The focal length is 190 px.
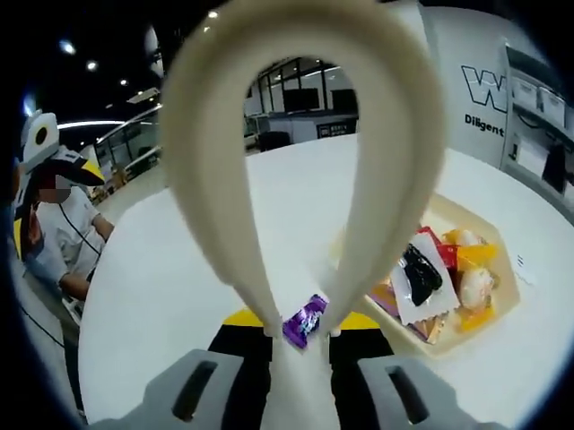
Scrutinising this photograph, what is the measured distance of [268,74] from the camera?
13.276 feet

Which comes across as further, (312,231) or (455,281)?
(312,231)

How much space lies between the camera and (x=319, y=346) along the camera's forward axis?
4.69 inches

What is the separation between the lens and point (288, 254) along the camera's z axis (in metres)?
0.204

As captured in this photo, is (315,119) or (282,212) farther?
(315,119)

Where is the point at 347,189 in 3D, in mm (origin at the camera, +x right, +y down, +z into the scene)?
(87, -59, 316)

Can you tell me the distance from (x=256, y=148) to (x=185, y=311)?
383.6cm

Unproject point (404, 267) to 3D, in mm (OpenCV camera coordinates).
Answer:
(85, 35, 130)

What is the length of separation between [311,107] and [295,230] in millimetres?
2869

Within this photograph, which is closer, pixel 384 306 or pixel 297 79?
pixel 384 306

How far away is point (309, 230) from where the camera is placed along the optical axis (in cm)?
23.5

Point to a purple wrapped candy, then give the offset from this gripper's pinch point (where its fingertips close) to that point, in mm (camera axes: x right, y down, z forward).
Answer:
(304, 319), offset (-6, 18, 4)

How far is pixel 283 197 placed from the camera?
0.314 metres

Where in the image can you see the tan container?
(502, 260)

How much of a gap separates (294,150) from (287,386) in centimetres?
60.6

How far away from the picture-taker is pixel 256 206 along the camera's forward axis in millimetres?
302

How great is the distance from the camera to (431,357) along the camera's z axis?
87mm

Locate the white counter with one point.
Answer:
[161, 296]

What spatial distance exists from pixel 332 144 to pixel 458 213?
49.9cm

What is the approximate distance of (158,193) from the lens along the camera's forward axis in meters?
0.456
